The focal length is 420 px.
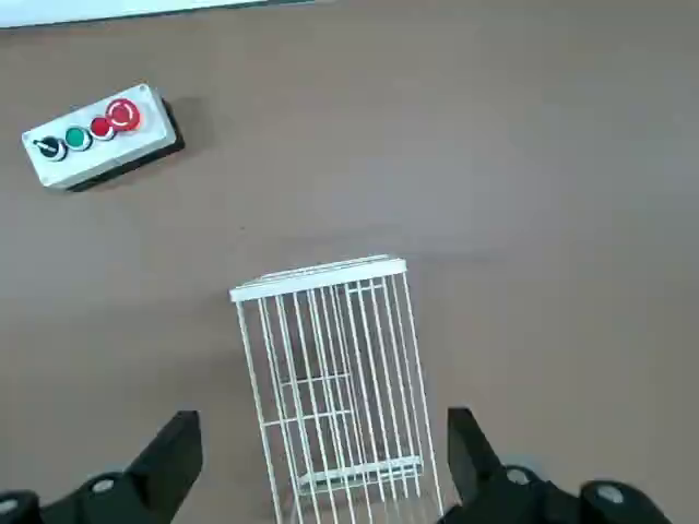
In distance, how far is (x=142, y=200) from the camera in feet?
1.924

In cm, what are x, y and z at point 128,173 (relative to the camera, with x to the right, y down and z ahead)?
(-31.0, -12.7, 58.5)

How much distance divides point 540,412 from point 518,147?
38.1 centimetres

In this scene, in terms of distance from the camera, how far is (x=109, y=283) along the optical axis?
591mm

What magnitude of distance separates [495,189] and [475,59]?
0.599ft

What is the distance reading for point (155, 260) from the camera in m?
0.591

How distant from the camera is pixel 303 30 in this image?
1.902ft

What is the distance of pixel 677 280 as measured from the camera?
0.603 meters

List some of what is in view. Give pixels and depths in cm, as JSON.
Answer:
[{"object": "button box", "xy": [104, 135], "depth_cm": 51.0}]

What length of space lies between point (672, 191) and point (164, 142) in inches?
27.58

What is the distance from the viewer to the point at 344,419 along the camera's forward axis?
599 mm

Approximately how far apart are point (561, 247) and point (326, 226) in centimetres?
33.6

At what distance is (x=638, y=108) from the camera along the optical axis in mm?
591

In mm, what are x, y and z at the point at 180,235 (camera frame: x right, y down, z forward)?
(-238, -40, 590)

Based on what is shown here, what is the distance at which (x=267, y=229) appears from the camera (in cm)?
59.1
